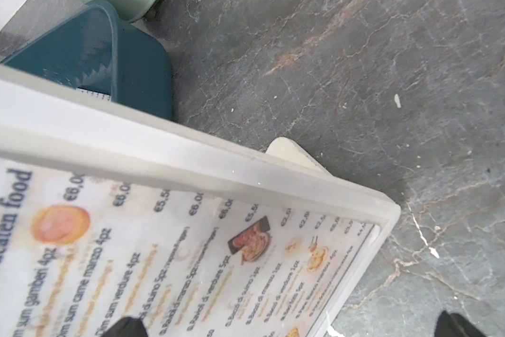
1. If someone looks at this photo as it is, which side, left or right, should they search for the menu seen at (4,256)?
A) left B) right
A
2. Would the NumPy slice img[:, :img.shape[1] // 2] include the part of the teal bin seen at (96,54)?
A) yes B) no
A
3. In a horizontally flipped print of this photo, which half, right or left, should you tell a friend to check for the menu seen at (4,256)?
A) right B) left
A
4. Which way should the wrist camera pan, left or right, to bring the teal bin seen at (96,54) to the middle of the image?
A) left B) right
A
